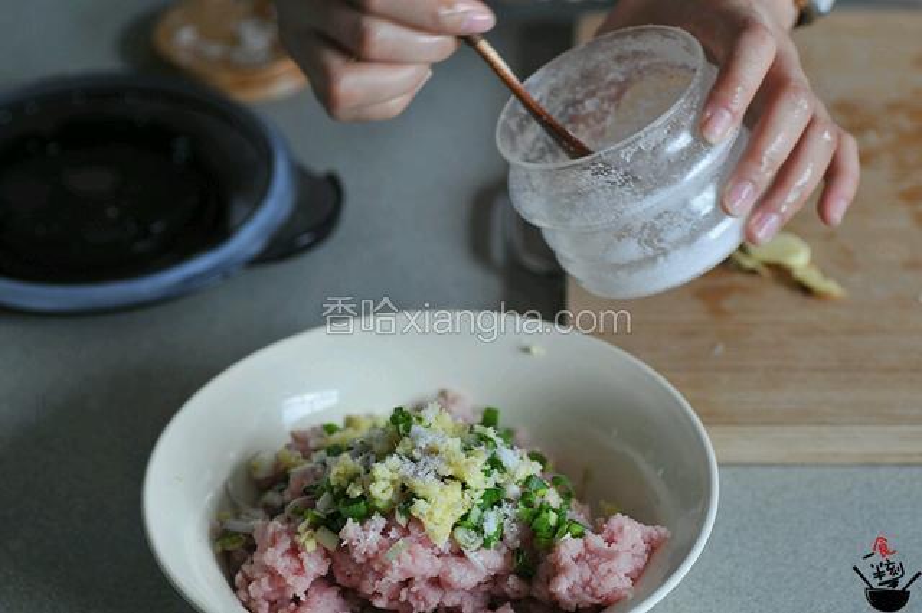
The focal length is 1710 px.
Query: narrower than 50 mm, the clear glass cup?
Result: no
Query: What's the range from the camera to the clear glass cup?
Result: about 624 mm
